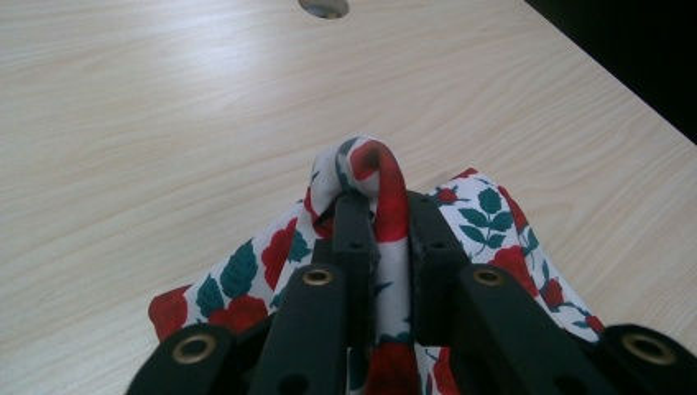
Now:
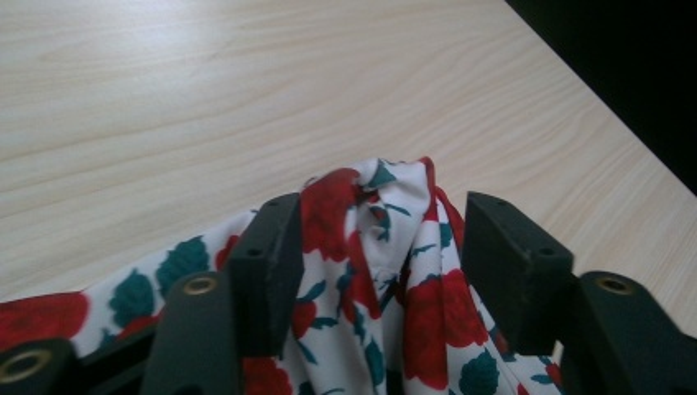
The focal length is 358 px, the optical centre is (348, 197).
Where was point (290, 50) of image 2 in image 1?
[378, 87]
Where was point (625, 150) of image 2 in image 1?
[675, 151]
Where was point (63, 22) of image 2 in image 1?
[231, 82]
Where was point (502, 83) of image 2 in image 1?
[552, 99]
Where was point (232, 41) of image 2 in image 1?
[337, 84]
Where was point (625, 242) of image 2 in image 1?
[672, 232]
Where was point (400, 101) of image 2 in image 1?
[465, 121]
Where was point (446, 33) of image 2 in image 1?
[501, 60]
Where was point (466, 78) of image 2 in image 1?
[519, 97]
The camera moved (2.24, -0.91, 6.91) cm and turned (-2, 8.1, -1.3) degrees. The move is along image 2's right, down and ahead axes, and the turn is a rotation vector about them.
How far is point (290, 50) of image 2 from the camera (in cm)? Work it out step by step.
Same point in image 1: (378, 87)
Lens distortion: small
Without the rotation = (378, 87) rotated by (2, -8.1, 1.3) degrees = (330, 74)
Parallax in x = 330 − 290 = 40 px
Pixels from centre = 330 − 348 = -18 px
Depth = (focal length × move right − pixels from centre × move ahead) / parallax = (358 × 2.24 − (-18) × 6.91) / 40 = (801.92 − (-124.38)) / 40 = 926.3 / 40 = 23.2 cm
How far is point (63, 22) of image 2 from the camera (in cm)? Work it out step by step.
Same point in image 1: (231, 82)
Lens distortion: small
Without the rotation = (231, 82) rotated by (2, -8.1, 1.3) degrees = (173, 57)
Parallax in x = 173 − 63 = 110 px
Pixels from centre = 173 − 348 = -175 px
Depth = (focal length × move right − pixels from centre × move ahead) / parallax = (358 × 2.24 − (-175) × 6.91) / 110 = (801.92 − (-1209.25)) / 110 = 2011.17 / 110 = 18.3 cm
